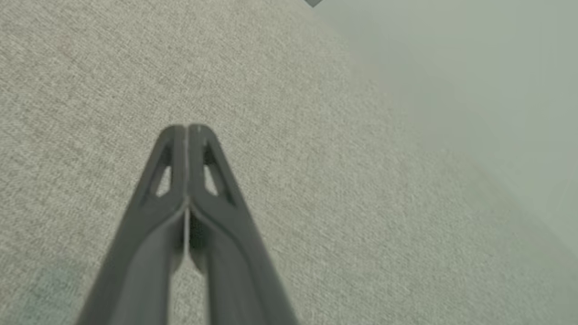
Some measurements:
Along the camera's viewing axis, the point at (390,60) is 80 centimetres out.
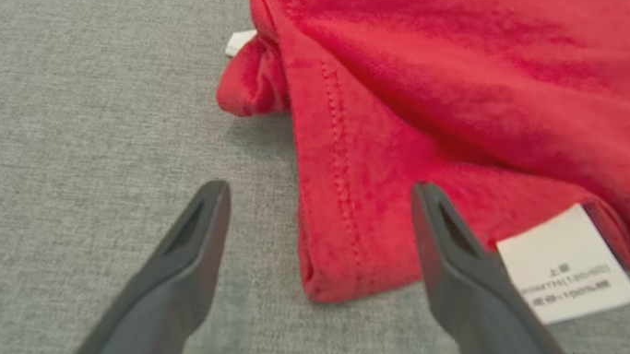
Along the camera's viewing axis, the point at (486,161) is 15 centimetres out.
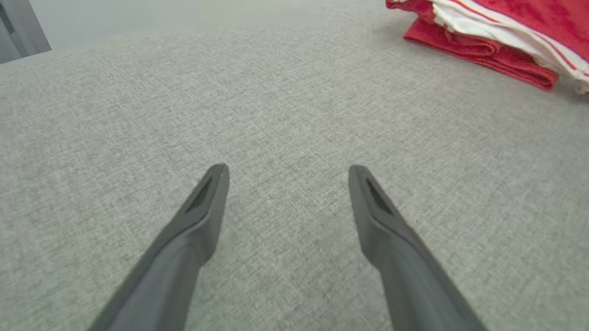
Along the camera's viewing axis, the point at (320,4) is 33 centimetres out.
